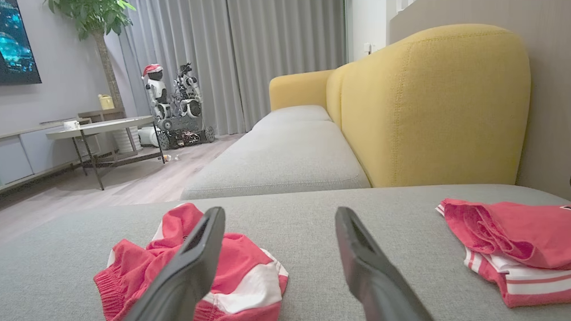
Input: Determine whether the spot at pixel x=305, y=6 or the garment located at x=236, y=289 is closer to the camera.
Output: the garment located at x=236, y=289
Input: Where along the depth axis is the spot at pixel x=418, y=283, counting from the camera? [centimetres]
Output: 29 cm
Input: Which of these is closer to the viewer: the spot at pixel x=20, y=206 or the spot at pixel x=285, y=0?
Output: the spot at pixel x=20, y=206
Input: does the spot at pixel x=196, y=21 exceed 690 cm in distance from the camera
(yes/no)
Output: no
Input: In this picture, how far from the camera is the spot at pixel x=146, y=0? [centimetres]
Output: 375 cm
